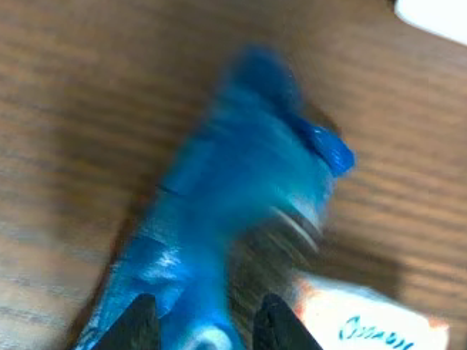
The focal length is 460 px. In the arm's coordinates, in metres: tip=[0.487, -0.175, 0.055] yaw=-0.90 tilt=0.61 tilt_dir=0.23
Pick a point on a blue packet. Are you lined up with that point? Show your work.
Blue packet: at (259, 164)
Spot straight below the gripper: (165, 289)
Offset right in the image ≈ 0.027 m
Offset up in the image ≈ 0.035 m
Image right, in the arm's axes = (cos(yaw), sin(yaw)) = (cos(-0.90), sin(-0.90)) = (0.622, -0.783)
Image up, in the arm's axes = (-sin(yaw), cos(yaw)) = (0.783, 0.622)
Move = offset right * image right + offset up * image up = 0.027 * (0.622, -0.783) + 0.035 * (0.783, 0.622) = (0.044, 0.001) m
Goal = tip + move = (0.487, -0.175) + (0.044, 0.001) = (0.531, -0.174) m
Distance to move = sqrt(0.044^2 + 0.001^2) = 0.044 m
Lined up (within 0.02 m)? 0.044 >= 0.02, so no
